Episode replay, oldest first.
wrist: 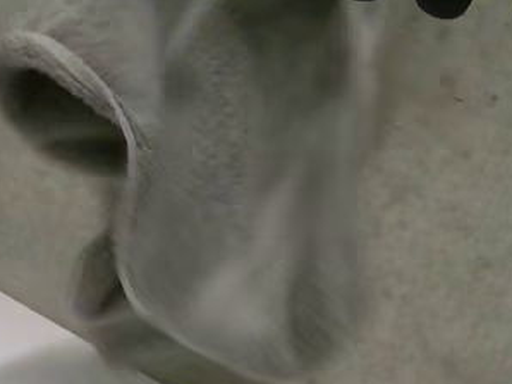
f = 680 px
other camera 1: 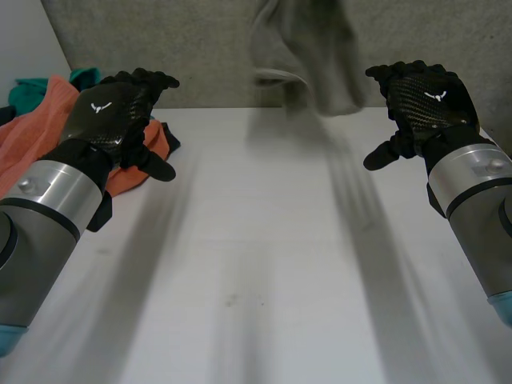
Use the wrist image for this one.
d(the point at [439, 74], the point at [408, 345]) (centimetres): 26.2
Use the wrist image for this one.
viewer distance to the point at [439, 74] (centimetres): 65.8
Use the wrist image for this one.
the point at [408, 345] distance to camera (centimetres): 65.7
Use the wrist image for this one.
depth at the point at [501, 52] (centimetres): 64.6
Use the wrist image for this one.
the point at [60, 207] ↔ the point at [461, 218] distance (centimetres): 42.3
